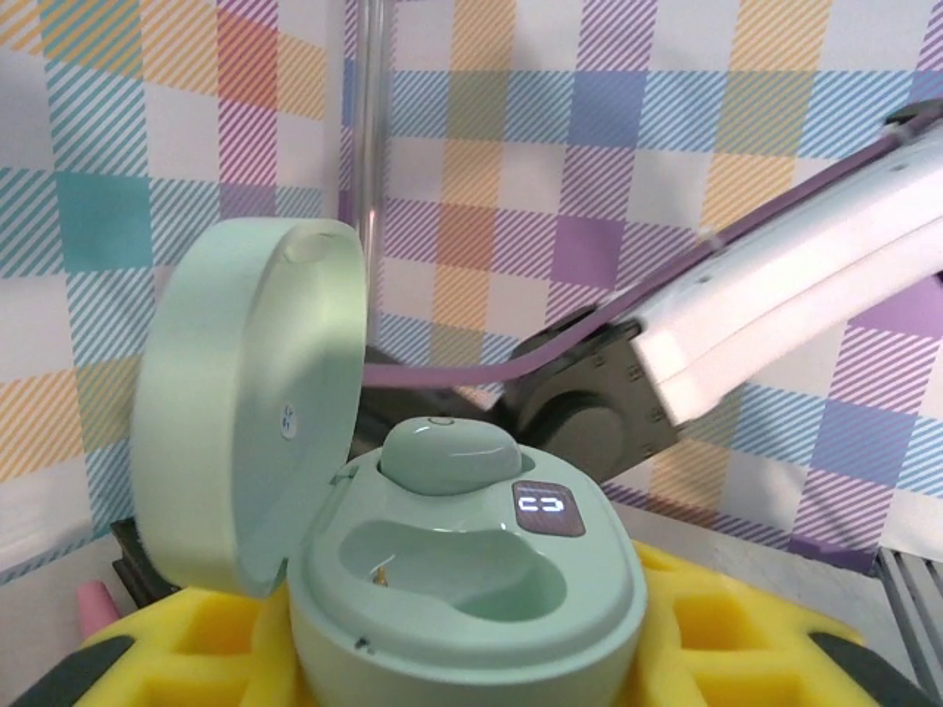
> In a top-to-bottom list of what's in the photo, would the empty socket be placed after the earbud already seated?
Yes
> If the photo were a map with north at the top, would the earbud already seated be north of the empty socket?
Yes
